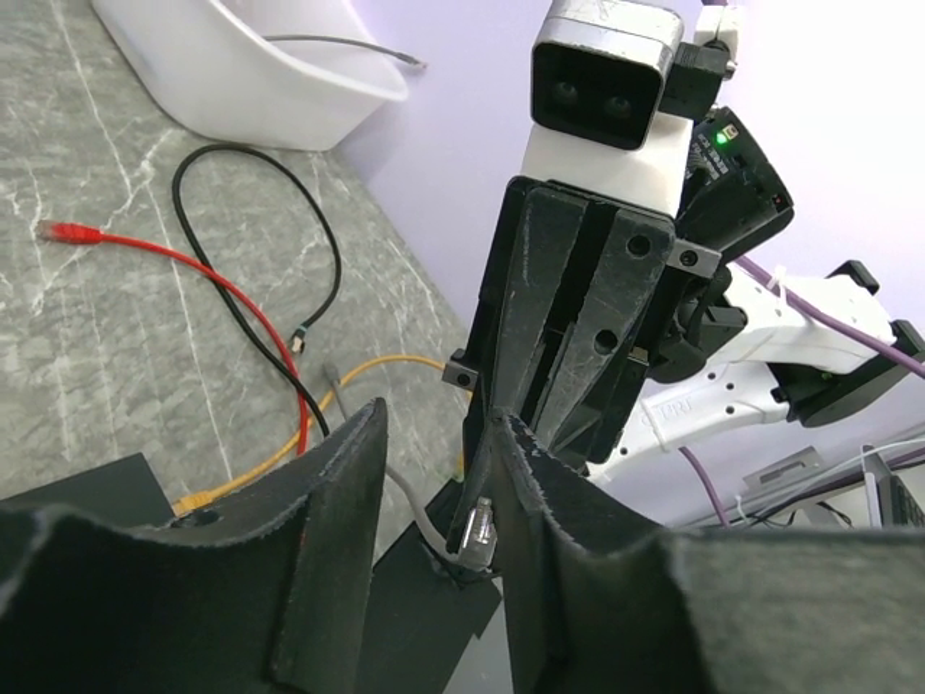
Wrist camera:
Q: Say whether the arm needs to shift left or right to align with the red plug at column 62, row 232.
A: Left
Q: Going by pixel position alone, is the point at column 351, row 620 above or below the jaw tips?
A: Below
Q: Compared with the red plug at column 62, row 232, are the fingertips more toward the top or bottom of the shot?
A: Bottom
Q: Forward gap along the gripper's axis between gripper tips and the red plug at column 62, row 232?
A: Around 25.5 centimeters
